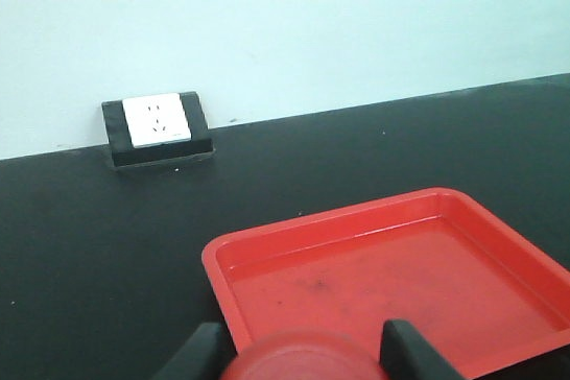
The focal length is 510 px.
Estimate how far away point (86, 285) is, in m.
0.547
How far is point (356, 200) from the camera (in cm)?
68.8
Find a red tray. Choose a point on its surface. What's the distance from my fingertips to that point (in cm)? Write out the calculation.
Where the fingertips would meet: at (308, 355), depth ≈ 12.0 cm
Red tray: at (424, 256), depth ≈ 58.1 cm
Forward = object depth − fingertip depth = 58.1 − 12.0 = 46.1 cm
Right of the fingertips ≈ 13.1 cm
Down from the fingertips ≈ 0.3 cm
Straight-line distance = √(forward² + right² + down²) = √(46.1² + 13.1² + 0.3²) = 47.9 cm
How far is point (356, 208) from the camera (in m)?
0.611
